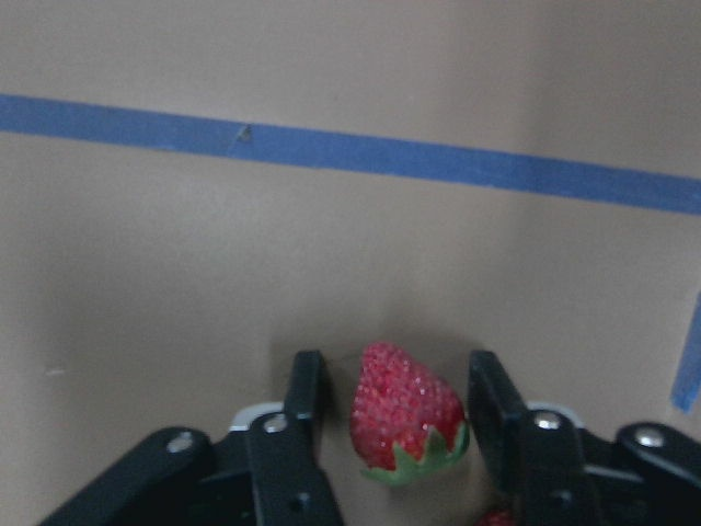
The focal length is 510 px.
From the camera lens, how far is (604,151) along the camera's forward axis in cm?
13.8

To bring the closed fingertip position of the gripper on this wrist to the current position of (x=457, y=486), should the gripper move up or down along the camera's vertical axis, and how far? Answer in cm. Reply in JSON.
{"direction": "down", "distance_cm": 3.1}

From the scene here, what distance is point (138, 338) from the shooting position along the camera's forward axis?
148 millimetres

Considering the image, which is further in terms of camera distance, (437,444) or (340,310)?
(340,310)

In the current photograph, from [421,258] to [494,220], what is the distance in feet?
0.074

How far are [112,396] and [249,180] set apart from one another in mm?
77

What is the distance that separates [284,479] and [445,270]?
73 millimetres

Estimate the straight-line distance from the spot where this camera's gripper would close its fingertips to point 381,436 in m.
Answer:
0.032

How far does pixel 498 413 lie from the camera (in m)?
0.119

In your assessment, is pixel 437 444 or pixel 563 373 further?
pixel 563 373

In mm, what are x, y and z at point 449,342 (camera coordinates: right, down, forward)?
(26, 24, 149)

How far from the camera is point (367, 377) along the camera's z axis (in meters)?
0.138

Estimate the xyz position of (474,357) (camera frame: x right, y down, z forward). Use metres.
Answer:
(0.032, 0.027, 0.142)

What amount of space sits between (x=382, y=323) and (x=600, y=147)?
0.251 ft

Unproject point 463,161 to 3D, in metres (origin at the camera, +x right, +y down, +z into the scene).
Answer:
(0.028, -0.027, 0.138)

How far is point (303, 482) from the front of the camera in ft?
0.303

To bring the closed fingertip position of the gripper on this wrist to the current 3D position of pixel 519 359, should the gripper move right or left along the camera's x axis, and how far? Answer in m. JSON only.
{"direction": "right", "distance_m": 0.035}

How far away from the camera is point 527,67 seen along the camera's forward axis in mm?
134

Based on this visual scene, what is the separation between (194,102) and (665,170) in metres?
0.128

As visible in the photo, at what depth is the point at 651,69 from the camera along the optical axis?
13.4cm

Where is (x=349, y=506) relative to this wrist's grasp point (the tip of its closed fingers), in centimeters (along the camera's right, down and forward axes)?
(-1.4, 3.8, 0.0)

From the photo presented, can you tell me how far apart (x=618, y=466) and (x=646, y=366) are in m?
0.059

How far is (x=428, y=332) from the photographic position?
148 mm

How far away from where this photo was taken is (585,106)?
0.136m
